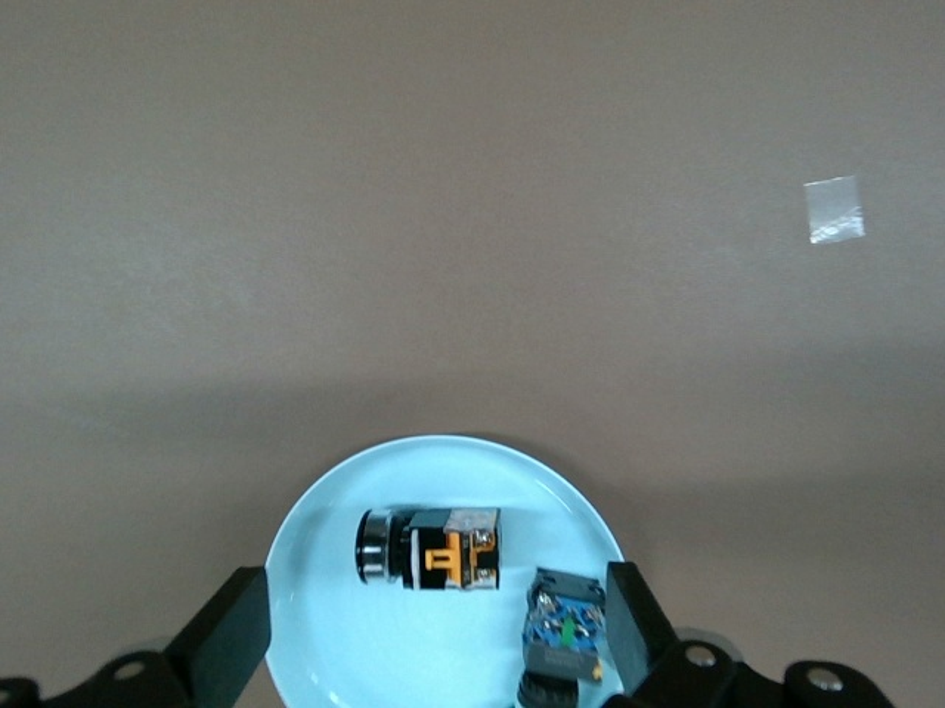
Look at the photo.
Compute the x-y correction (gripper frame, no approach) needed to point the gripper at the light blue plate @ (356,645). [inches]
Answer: Move 2.1 inches to the left and 3.8 inches down.
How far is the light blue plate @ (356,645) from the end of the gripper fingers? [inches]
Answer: 6.6 inches, roughly.
